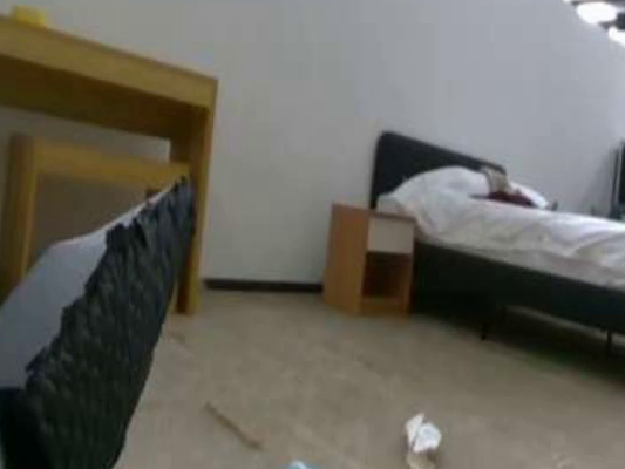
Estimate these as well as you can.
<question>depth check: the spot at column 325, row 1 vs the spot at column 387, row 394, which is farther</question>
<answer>spot at column 325, row 1</answer>
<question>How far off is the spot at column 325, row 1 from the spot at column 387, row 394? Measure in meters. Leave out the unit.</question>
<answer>2.03</answer>
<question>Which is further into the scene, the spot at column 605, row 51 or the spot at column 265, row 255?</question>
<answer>spot at column 605, row 51</answer>
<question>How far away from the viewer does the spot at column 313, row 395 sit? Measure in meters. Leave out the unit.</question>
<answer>1.78</answer>
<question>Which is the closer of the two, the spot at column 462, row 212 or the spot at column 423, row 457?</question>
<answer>spot at column 423, row 457</answer>
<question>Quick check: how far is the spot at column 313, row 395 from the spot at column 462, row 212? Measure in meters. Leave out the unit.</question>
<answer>1.62</answer>
